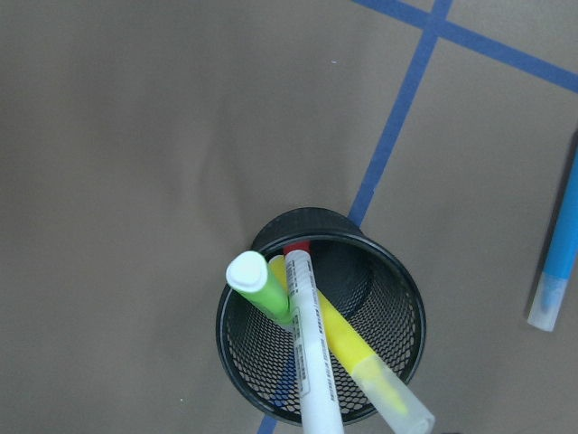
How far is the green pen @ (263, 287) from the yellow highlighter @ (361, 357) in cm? 5.5 centimetres
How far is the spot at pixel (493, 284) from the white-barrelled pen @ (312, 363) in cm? 16.4 centimetres
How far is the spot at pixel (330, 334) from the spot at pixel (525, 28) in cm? 21.5 centimetres
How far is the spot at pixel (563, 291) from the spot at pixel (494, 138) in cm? 10.6 centimetres
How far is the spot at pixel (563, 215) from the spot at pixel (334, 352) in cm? 17.7 centimetres
